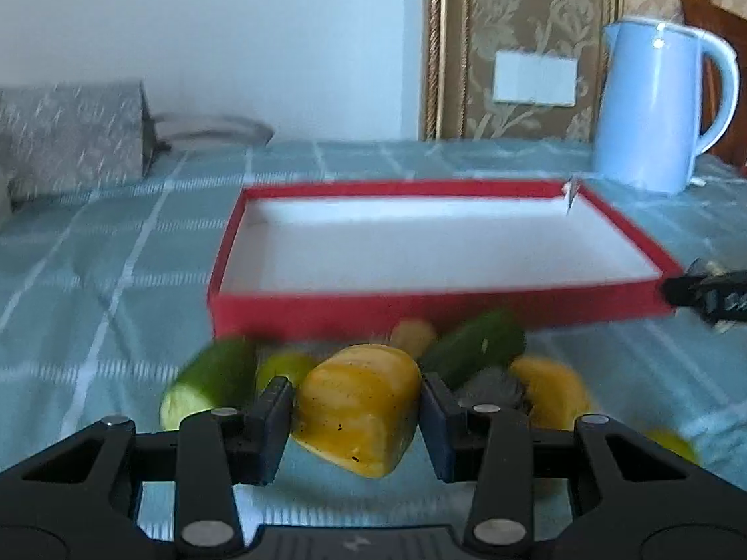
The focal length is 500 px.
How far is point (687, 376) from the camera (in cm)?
25.1
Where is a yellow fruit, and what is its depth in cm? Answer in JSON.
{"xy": [358, 402], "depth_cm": 12.9}
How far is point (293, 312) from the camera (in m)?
0.271
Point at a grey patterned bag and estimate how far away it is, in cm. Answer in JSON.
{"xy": [54, 138], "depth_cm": 48.5}
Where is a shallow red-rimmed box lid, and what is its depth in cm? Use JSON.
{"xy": [317, 259], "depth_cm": 37.5}
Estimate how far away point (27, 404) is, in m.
0.221
